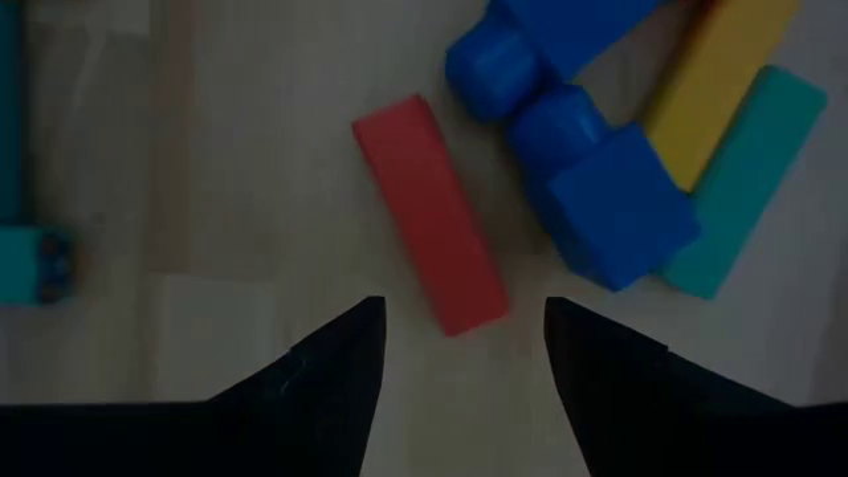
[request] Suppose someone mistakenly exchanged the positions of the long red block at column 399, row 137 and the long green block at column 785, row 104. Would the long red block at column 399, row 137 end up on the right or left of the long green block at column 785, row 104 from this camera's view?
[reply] right
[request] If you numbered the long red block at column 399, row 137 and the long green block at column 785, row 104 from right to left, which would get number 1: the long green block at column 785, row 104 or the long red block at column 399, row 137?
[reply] the long green block
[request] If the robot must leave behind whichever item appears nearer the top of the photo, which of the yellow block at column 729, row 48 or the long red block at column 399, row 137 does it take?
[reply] the long red block
